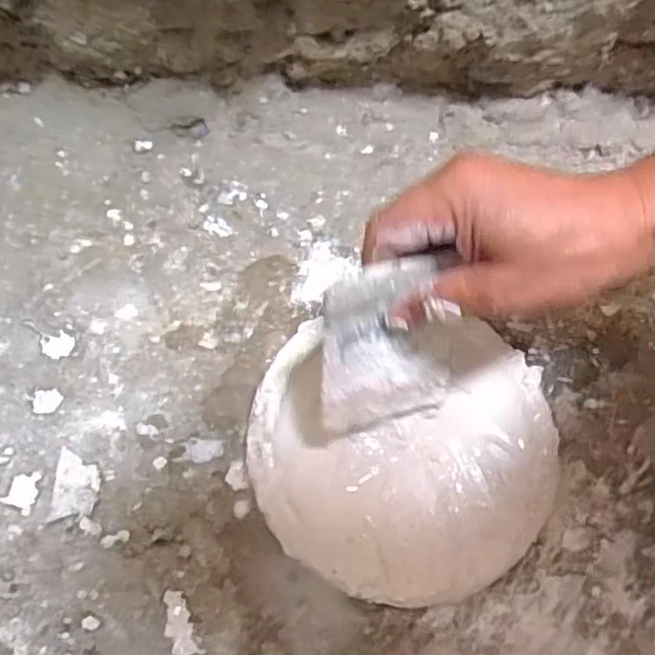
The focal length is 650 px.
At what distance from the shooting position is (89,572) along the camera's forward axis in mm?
357

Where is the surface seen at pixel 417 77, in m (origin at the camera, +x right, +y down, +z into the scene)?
(0.064, -0.177, 0.459)

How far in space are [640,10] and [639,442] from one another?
265mm

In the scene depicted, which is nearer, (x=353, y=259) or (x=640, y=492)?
(x=640, y=492)

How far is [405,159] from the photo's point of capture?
47.5 centimetres

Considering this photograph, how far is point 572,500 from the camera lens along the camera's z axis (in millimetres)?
385

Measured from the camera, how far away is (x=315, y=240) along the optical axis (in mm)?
447

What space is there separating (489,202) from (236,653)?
266mm

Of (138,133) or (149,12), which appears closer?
(149,12)

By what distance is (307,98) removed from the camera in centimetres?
47.0

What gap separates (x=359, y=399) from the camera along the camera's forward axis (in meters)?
0.351

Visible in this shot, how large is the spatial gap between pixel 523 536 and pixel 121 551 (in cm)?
22.6

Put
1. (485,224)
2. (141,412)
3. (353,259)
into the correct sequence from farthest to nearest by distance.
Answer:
(353,259) → (141,412) → (485,224)

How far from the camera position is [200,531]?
1.221ft

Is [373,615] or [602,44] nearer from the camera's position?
[373,615]

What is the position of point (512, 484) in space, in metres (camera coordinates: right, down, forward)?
(0.108, 0.092, 0.379)

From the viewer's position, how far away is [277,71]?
455 mm

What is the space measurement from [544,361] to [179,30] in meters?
0.320

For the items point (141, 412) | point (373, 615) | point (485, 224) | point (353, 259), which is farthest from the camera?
point (353, 259)

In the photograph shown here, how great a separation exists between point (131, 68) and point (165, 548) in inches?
12.59

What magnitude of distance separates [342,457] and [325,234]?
0.513 feet

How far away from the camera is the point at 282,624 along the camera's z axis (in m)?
0.355

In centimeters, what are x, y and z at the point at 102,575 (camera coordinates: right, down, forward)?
(-12.4, 13.7, 35.7)
